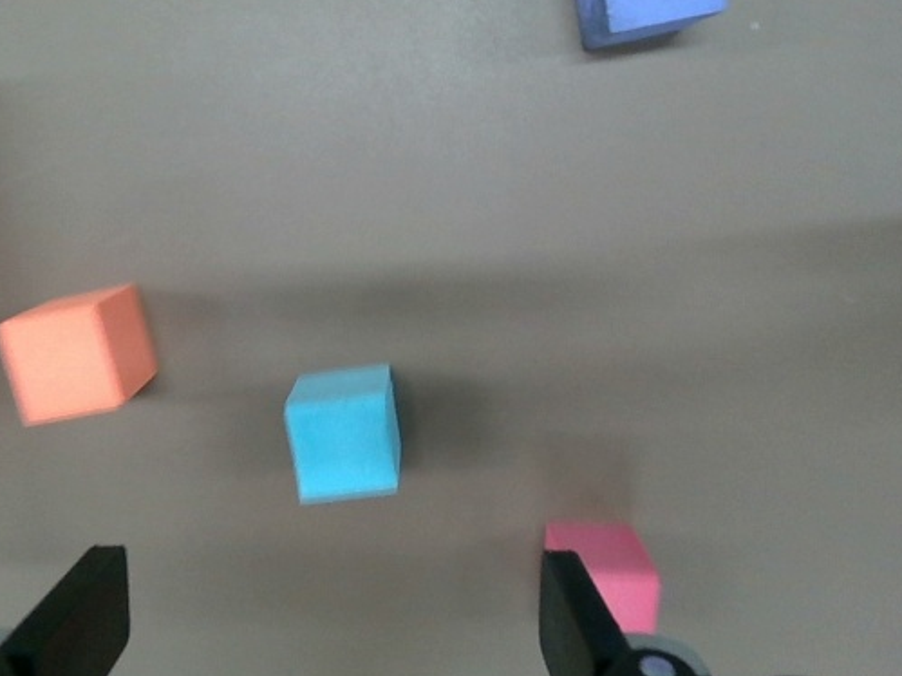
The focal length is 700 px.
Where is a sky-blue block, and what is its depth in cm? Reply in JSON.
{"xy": [337, 411], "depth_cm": 39.8}
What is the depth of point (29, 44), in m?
0.42
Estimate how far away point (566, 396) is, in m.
0.46
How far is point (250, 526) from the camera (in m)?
0.49
